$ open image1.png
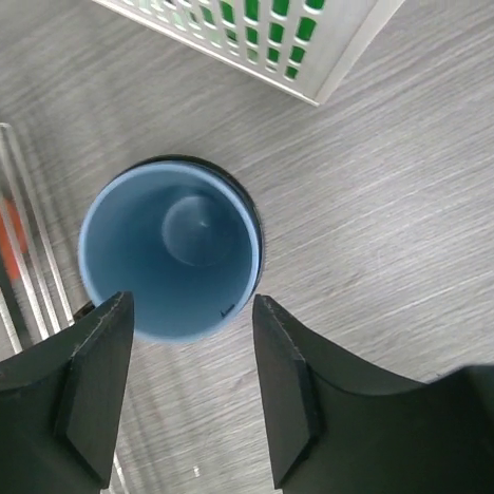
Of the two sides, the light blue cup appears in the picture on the left.
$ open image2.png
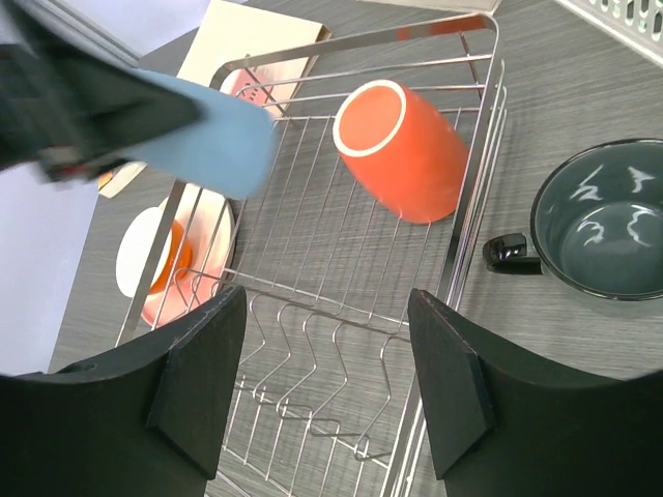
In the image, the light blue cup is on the left.
